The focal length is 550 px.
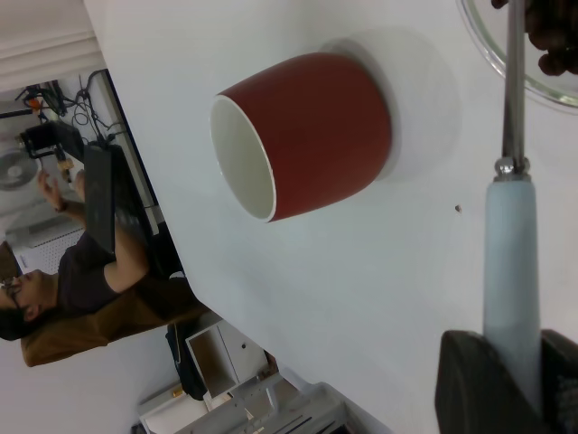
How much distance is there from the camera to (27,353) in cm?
174.8

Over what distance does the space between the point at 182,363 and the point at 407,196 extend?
2896 mm

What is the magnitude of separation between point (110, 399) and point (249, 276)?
9.797 ft

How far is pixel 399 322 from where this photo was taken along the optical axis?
1.379ft

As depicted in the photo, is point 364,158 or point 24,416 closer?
point 364,158

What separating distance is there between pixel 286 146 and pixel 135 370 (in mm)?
3318

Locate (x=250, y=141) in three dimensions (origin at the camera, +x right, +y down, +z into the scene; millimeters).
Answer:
(-22, -51, 349)

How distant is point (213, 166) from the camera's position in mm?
627

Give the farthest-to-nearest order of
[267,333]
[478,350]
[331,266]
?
[267,333] → [331,266] → [478,350]

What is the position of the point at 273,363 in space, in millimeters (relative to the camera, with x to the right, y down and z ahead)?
(-67, 831, 3227)

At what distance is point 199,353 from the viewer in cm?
306.3

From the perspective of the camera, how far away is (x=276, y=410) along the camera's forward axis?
1.595 m

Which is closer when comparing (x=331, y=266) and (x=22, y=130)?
(x=331, y=266)

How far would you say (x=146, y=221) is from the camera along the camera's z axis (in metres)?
1.341

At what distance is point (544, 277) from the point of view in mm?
285

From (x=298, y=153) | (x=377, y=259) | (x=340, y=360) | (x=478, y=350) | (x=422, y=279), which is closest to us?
(x=478, y=350)

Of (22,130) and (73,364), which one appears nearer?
(22,130)

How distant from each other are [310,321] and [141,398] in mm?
3150

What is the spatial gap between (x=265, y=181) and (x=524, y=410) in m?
0.273

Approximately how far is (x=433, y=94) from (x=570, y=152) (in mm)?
80

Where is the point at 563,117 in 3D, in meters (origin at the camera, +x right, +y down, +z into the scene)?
(0.121, -0.045, 0.241)

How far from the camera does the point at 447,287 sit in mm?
355

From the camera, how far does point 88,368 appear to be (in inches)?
125.31
